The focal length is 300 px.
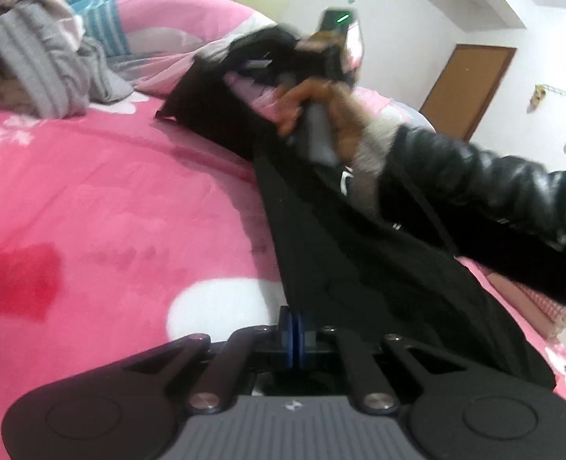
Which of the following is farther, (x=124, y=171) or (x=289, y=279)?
(x=124, y=171)

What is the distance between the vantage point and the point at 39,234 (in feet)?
0.377

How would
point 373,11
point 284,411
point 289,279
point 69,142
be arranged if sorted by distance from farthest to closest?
point 373,11 → point 69,142 → point 289,279 → point 284,411

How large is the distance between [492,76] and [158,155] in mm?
2523

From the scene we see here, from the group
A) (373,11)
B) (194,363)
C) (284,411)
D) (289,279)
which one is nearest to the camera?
(284,411)

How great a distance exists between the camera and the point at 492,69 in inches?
66.13

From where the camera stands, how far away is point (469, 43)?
202.4cm

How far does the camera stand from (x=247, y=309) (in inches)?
6.03

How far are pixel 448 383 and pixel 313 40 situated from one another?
0.964 feet

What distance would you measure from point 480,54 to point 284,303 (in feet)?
9.450

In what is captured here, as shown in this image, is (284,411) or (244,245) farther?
(244,245)

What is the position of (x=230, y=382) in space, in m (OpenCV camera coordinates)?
(-0.013, 0.037, 0.065)

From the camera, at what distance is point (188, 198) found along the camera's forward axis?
0.235m

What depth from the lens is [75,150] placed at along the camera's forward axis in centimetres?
21.0

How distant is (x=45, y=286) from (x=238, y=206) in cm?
18.6

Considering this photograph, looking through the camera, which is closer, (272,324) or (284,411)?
(284,411)

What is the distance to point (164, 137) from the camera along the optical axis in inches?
13.26

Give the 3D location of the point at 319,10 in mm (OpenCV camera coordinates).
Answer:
(284, -1862, 2002)

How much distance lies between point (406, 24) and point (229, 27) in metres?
2.508

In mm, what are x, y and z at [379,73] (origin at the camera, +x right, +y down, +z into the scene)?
(858, -1434, 2326)

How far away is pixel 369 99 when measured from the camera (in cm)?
74.8

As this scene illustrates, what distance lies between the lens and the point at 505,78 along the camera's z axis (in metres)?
1.583

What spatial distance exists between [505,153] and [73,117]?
2154mm
